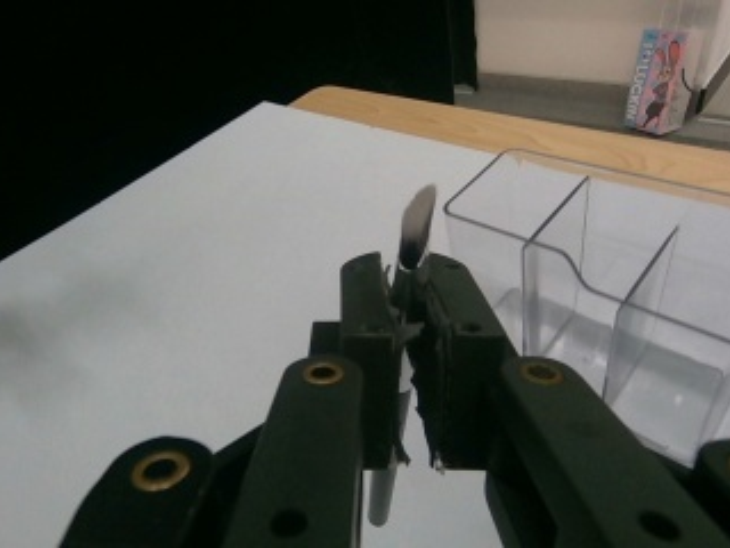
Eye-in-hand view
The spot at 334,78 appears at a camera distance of 145.9 centimeters.
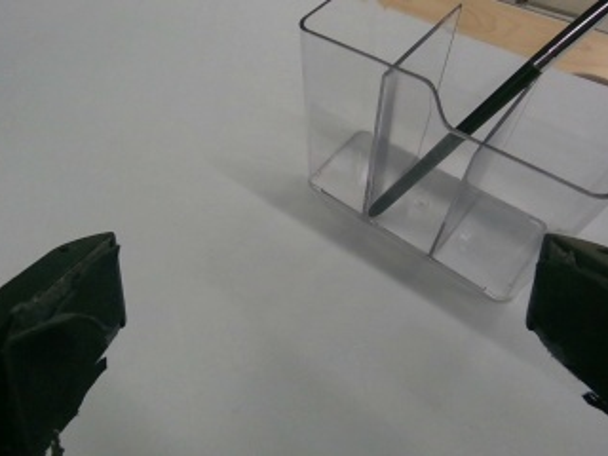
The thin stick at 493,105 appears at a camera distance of 17.4 centimeters.
